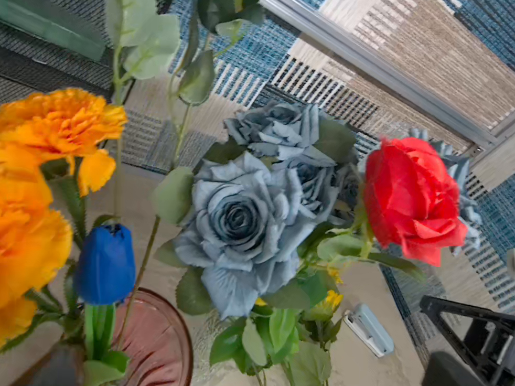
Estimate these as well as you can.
If the arm reached for the image centre instead of the blue tulip at pixel (105, 264), which way would it need to shift to reach the blue tulip at pixel (105, 264), left or right?
left
If the pink vase at pixel (143, 371) were slid straight up to the top edge of the photo, would it still be in the right half?
no
Does dragging the pink vase at pixel (143, 371) rightward take it away from the middle of the image?
no
